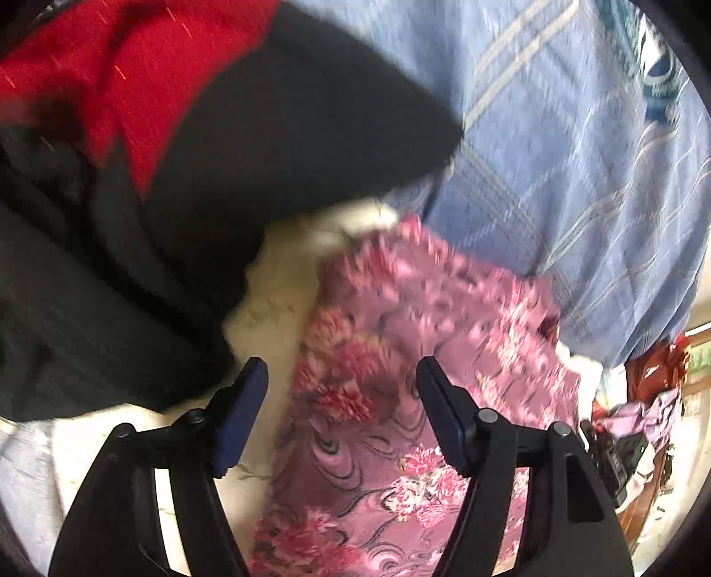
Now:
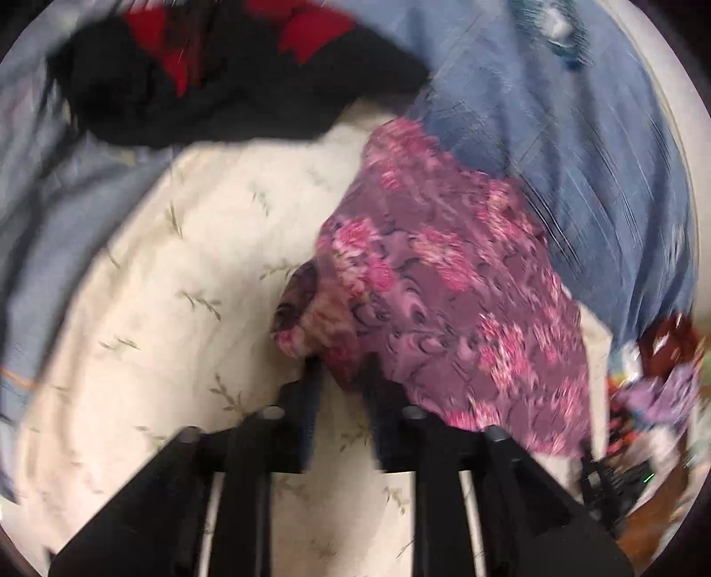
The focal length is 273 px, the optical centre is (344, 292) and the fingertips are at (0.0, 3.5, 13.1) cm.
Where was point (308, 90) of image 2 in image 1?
[184, 209]
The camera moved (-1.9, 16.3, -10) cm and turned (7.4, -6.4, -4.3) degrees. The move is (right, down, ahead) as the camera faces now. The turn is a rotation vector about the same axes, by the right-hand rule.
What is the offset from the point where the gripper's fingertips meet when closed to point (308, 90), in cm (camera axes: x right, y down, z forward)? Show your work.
Match in image 1: (184, 209)
Lens distortion: too large to triangulate
Depth by eye ~ 19.6 cm
Right of the camera ~ -3.3 cm
Down from the camera ~ -18.2 cm
Offset = (right, down, depth) - fingertips = (-3.3, -18.2, 19.6) - (0.0, 3.5, 13.1) = (-3.3, -21.7, 6.5) cm
Would closing now pinch that exact spot? no
